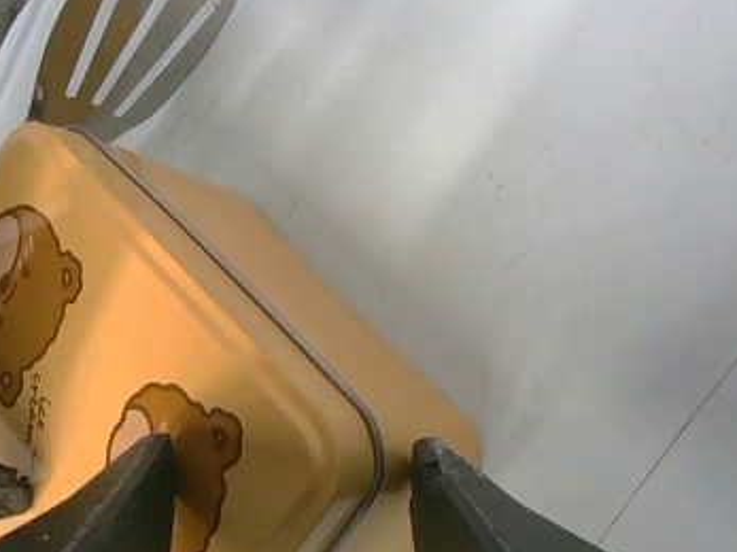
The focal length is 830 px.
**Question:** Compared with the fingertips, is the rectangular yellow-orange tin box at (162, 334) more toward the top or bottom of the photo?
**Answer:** top

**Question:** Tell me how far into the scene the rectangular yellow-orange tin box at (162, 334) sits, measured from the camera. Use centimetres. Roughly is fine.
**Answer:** 16

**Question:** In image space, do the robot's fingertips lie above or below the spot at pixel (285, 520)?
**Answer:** above

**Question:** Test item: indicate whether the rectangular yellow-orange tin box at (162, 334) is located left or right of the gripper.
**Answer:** left

